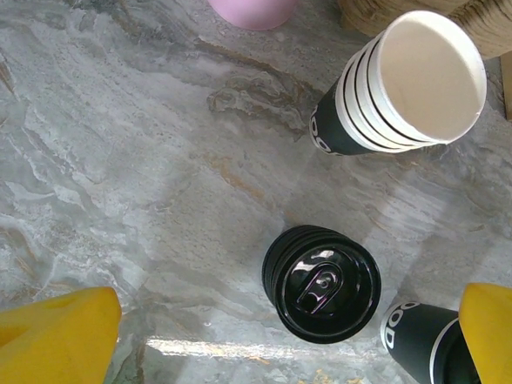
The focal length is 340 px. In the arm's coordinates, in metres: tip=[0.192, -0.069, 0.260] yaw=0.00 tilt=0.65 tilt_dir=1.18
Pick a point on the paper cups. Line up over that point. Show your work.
Paper cups: at (419, 87)
Where the gripper would land: (215, 247)
Error right in the picture ≈ 0.156 m
Error up in the picture ≈ 0.137 m
Picture right, in the arm's axes = (cos(yaw), sin(yaw)) = (cos(0.00), sin(0.00)) = (1.000, 0.000)
Picture up, in the arm's axes = (-sin(yaw), cos(yaw)) = (0.000, 1.000)
Move = error right * picture right + error up * picture up = 0.156 * (1.000, 0.000) + 0.137 * (0.000, 1.000) = (0.156, 0.137) m
New position = tip + move = (0.192, -0.069) + (0.156, 0.137) = (0.348, 0.068) m
Length of the move = sqrt(0.156^2 + 0.137^2) = 0.208 m
Lined up already (within 0.02 m)? 0.208 >= 0.02, so no
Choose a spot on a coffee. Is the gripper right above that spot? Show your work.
Coffee: at (414, 336)
Where the gripper would land: (215, 247)
Error right in the picture ≈ 0.174 m
Error up in the picture ≈ -0.078 m
Picture right, in the arm's axes = (cos(yaw), sin(yaw)) = (cos(0.00), sin(0.00)) = (1.000, 0.000)
Picture up, in the arm's axes = (-sin(yaw), cos(yaw)) = (0.000, 1.000)
Move = error right * picture right + error up * picture up = 0.174 * (1.000, 0.000) + (-0.078) * (0.000, 1.000) = (0.174, -0.078) m
New position = tip + move = (0.192, -0.069) + (0.174, -0.078) = (0.366, -0.147) m
Length of the move = sqrt(0.174^2 + (-0.078)^2) = 0.191 m
Lined up (within 0.02 m)? 0.191 >= 0.02, so no
